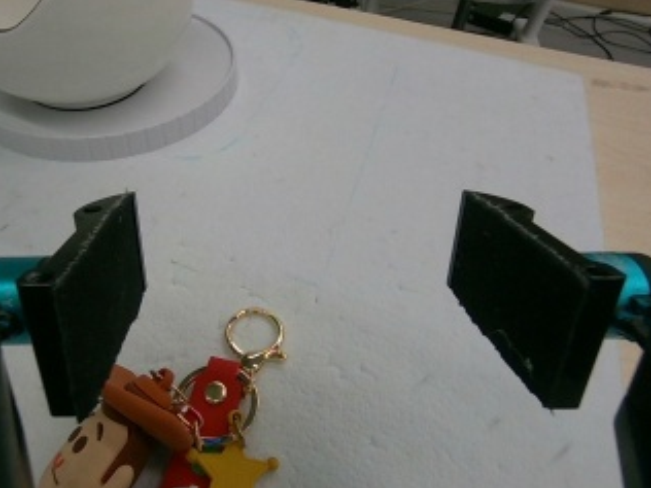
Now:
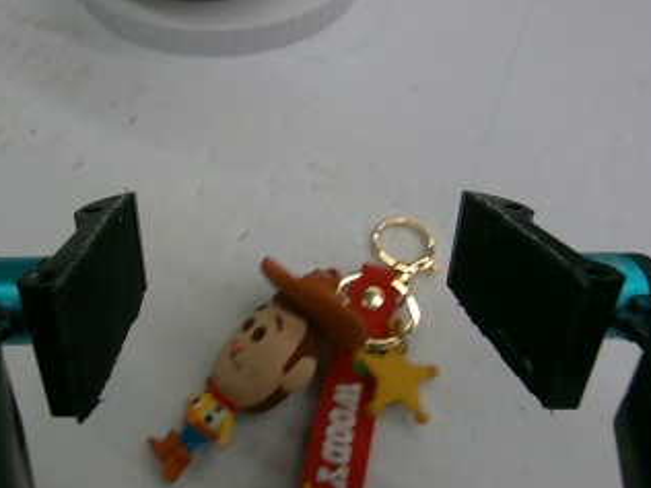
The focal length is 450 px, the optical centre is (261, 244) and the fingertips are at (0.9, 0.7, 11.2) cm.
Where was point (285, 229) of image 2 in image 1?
[142, 327]
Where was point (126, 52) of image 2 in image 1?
[8, 161]
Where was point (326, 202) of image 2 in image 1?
[184, 297]
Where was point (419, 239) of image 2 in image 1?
[271, 327]
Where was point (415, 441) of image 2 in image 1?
out of view
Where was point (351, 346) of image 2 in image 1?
[183, 447]
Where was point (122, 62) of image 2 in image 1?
[2, 171]
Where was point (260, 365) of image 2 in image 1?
[77, 478]
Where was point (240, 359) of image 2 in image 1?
[59, 473]
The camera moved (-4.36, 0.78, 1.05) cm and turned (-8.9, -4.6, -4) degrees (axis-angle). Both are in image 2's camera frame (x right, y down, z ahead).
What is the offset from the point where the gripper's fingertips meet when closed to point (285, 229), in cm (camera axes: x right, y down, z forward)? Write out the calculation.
Match in image 1: (142, 327)
Lens distortion: small
Corrected for the turn = (142, 327) rotated by (8.9, 4.6, 4) degrees = (179, 248)
Parallax in x = 179 − 285 = -106 px
Pixels from centre = 179 − 261 = -82 px
Depth = (focal length × move right − pixels from centre × move ahead) ÷ parallax = (450 × (-4.36) − (-82) × 1.05) ÷ (-106) = (-1962 − (-86.1)) ÷ (-106) = -1875.9 ÷ (-106) = 17.7 cm
Right of the camera = (x − centre x) × depth ÷ focal length = (285 − 261) × 17.7 ÷ 450 = 0.9 cm
Down from the camera = (y − centre y) × depth ÷ focal length = (229 − 244) × 17.7 ÷ 450 = -0.6 cm
From the fingertips = (right, down, depth) − fingertips = (0.9, -0.6, 17.7) − (0.9, 0.7, 11.2) = (0.0, -1.3, 6.5) cm
Between the fingers? no
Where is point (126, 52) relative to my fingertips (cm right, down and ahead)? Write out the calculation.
Match in image 1: (8, 161)
Lens distortion: small
Corrected for the turn = (8, 161) rotated by (8.9, 4.6, 4) degrees = (53, 74)
Parallax in x = 53 − 126 = -73 px
Pixels from centre = 53 − 261 = -208 px
Depth = (focal length × move right − pixels from centre × move ahead) ÷ parallax = (450 × (-4.36) − (-208) × 1.05) ÷ (-73) = (-1962 − (-218.4)) ÷ (-73) = -1743.6 ÷ (-73) = 23.9 cm
Right of the camera = (x − centre x) × depth ÷ focal length = (126 − 261) × 23.9 ÷ 450 = -7.2 cm
Down from the camera = (y − centre y) × depth ÷ focal length = (52 − 244) × 23.9 ÷ 450 = -10.2 cm
From the fingertips = (right, down, depth) − fingertips = (-7.2, -10.2, 23.9) − (0.9, 0.7, 11.2) = (-8.1, -10.9, 12.7) cm
Between the fingers? no
